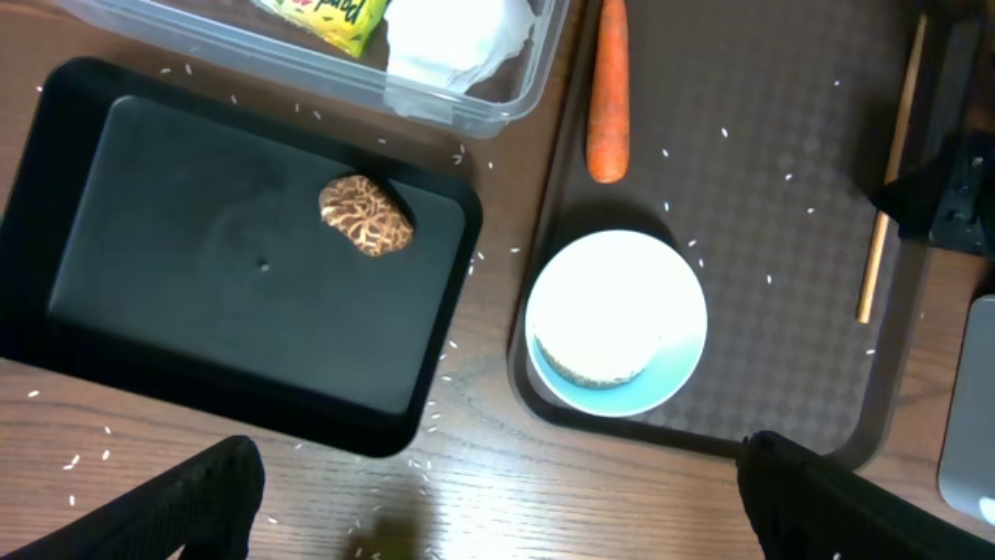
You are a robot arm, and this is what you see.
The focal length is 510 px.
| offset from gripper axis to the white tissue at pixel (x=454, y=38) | 0.030 meters to the left; 0.070 meters up |
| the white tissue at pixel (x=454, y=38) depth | 0.329 meters |
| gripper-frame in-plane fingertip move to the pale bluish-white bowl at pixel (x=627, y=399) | 0.085 meters to the right; 0.148 meters down |
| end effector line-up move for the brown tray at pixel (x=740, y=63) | 0.178 meters to the right; 0.053 meters up |
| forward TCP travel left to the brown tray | 0.336 meters |
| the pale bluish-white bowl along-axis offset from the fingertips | 0.199 meters |
